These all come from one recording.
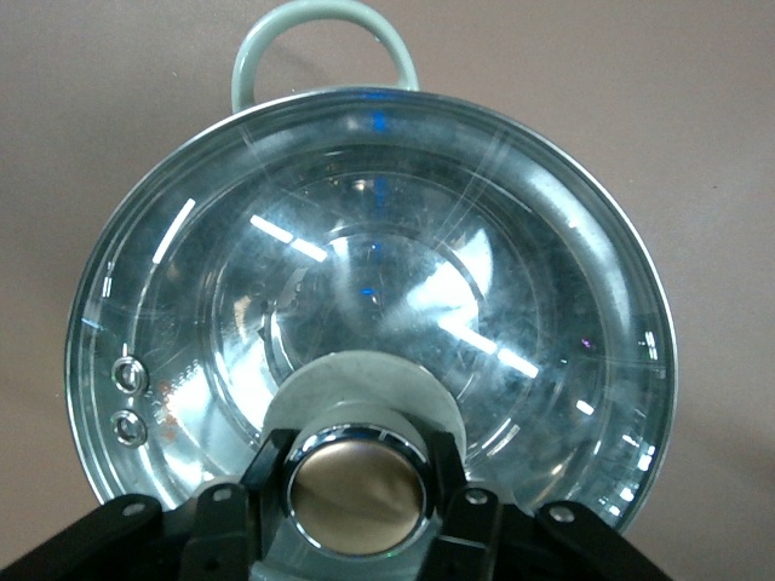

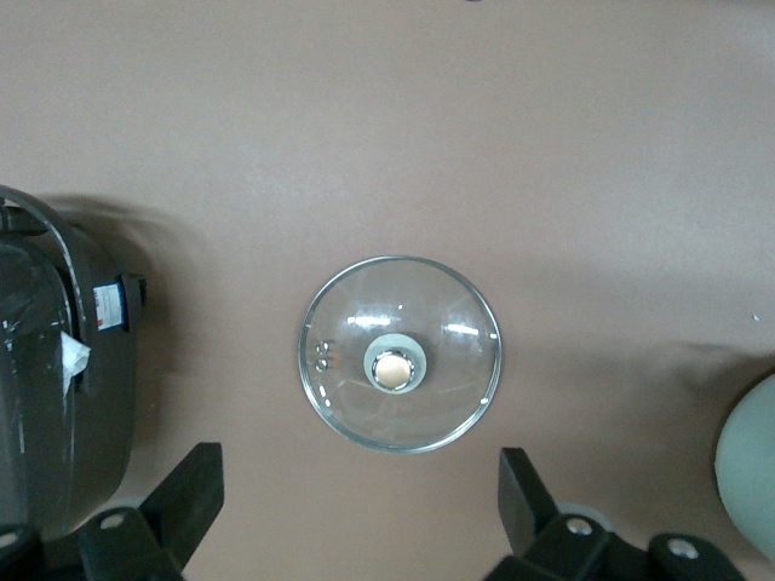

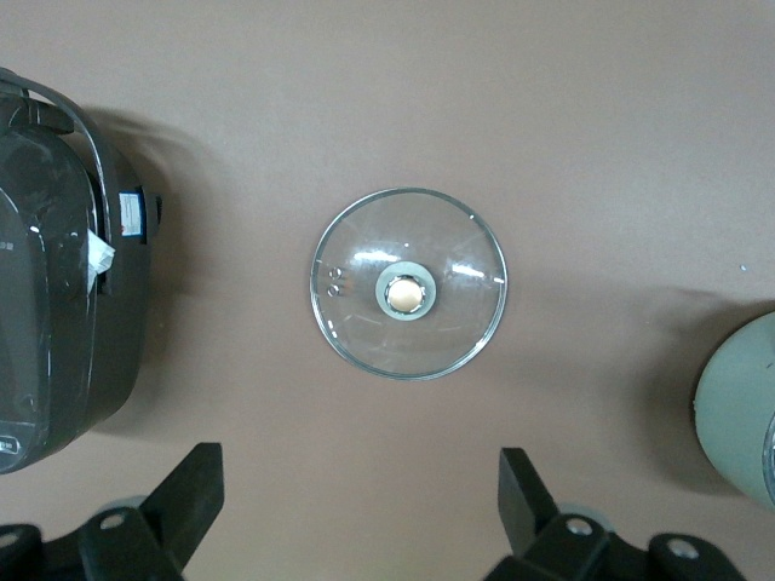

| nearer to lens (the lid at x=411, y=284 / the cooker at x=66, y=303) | the cooker |
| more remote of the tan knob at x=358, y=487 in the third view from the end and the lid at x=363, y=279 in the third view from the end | the lid |
